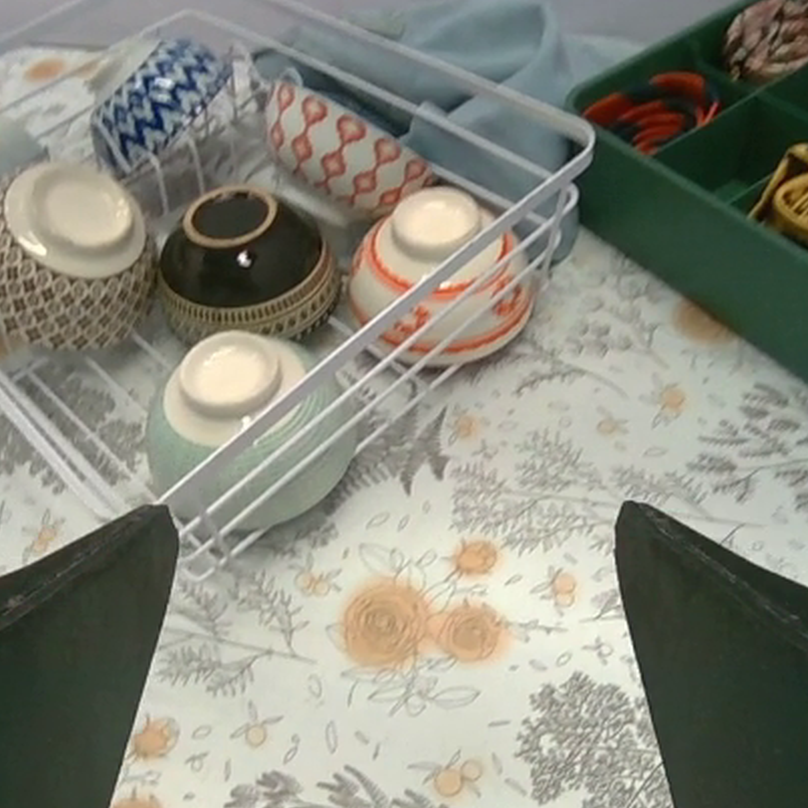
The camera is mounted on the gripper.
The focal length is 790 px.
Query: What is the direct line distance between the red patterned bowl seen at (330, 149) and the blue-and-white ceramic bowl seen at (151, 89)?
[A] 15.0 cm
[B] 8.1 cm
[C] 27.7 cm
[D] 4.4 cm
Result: [A]
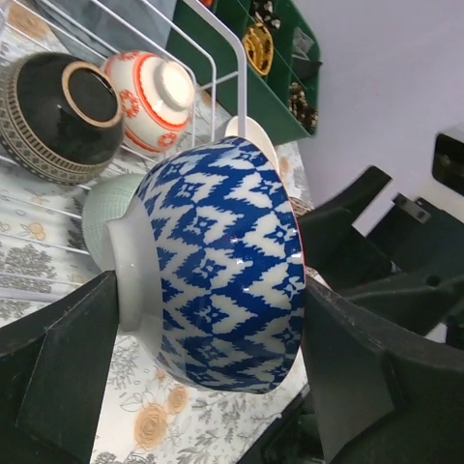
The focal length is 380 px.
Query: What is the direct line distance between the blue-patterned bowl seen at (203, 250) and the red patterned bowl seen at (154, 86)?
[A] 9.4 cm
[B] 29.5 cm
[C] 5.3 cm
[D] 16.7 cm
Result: [B]
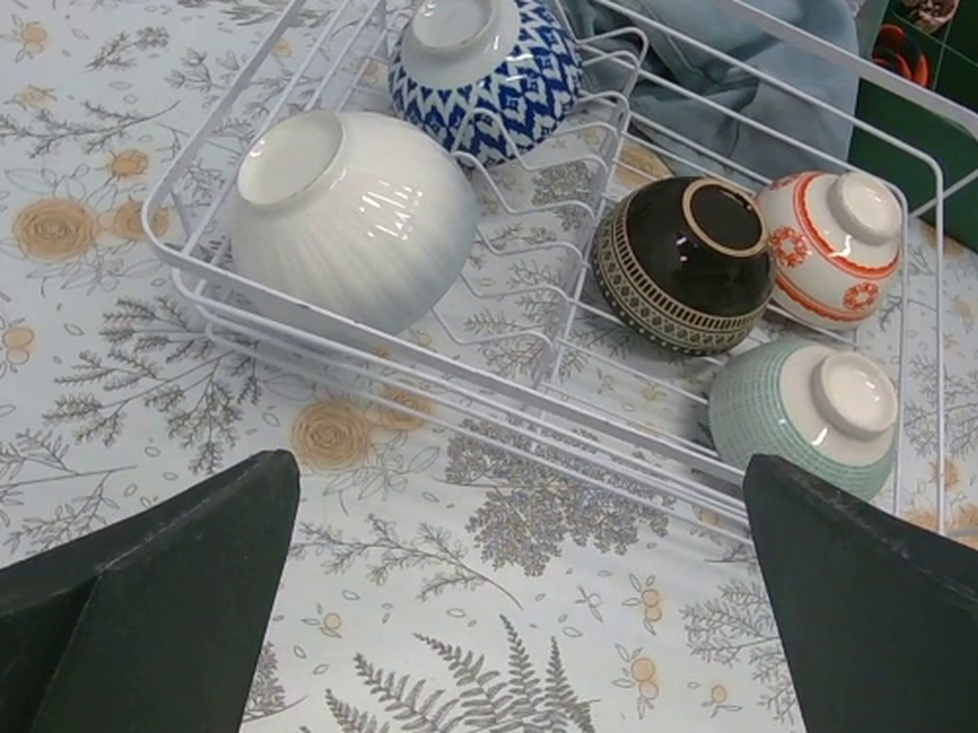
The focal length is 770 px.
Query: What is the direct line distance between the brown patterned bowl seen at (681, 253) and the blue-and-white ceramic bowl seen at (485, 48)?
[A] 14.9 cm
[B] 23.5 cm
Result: [A]
